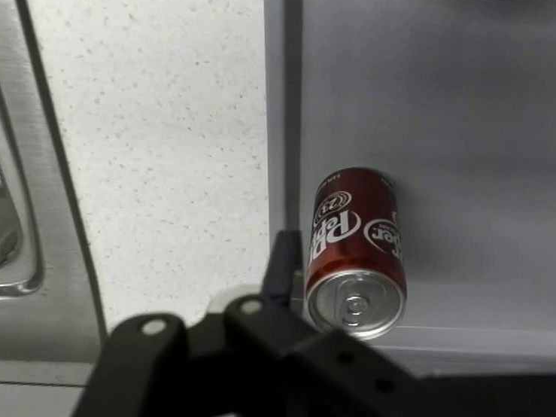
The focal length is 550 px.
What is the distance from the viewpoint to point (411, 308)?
0.440 metres

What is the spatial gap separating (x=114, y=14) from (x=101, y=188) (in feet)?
0.417

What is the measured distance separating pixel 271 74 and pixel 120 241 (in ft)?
0.606

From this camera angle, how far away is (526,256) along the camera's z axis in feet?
1.302

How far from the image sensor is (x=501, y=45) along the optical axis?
0.309 m

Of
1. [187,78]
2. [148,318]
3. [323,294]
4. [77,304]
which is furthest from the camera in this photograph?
[77,304]

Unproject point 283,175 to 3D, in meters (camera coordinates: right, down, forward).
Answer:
(0.004, -0.023, 0.374)

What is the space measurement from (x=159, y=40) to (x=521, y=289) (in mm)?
319

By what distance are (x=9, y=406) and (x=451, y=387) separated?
530 mm

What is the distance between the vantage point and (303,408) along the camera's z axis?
3.75 inches

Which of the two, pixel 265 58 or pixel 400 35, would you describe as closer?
pixel 400 35

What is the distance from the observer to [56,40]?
344 mm

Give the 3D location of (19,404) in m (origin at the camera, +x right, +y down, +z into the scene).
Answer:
(-0.227, 0.174, 0.529)

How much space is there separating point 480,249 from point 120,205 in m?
0.266

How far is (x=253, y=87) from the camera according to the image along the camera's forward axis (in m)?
0.347

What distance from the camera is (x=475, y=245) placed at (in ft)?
1.296

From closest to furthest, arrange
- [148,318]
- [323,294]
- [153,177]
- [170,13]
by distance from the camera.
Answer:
[148,318] → [323,294] → [170,13] → [153,177]

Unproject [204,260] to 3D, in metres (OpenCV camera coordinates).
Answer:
(-0.055, 0.040, 0.434)

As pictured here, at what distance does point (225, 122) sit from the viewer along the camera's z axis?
36.4cm

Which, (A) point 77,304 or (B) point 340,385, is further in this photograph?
(A) point 77,304

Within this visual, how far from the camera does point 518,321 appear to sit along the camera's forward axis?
43.8 centimetres

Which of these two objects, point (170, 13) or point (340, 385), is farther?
point (170, 13)

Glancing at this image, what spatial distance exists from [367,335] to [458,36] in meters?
0.182
